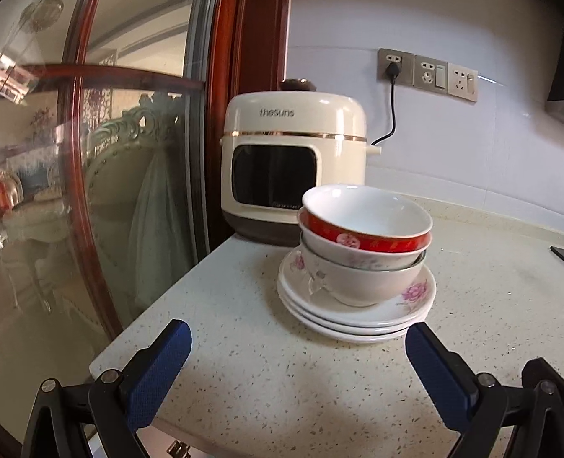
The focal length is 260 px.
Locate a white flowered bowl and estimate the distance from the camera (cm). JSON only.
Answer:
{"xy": [360, 278], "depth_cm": 16.6}

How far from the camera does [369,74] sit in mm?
487

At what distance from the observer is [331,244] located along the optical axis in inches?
6.52

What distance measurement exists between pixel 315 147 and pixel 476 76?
492mm

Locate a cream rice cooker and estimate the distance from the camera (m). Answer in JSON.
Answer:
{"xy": [293, 159], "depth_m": 0.294}

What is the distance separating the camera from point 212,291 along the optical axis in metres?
0.251

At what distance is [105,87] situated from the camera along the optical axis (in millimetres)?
245

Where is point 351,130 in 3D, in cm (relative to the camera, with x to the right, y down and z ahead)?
(8.6, -12.6, 30.2)

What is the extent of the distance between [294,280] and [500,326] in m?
0.227

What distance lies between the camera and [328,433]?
0.381ft

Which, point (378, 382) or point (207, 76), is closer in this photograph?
point (378, 382)

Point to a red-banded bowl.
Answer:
[365, 228]

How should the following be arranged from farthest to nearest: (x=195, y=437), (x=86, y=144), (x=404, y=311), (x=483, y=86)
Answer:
(x=483, y=86)
(x=86, y=144)
(x=404, y=311)
(x=195, y=437)

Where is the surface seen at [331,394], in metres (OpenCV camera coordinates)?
(0.032, 0.109, 0.144)

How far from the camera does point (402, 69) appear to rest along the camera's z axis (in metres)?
0.452

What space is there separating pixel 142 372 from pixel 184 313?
0.530 feet

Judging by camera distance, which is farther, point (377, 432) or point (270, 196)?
point (270, 196)

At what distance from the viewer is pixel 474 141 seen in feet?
1.488

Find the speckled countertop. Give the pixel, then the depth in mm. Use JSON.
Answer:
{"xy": [259, 379], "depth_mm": 157}

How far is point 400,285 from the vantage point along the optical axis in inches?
6.76

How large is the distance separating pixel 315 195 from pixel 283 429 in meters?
0.169
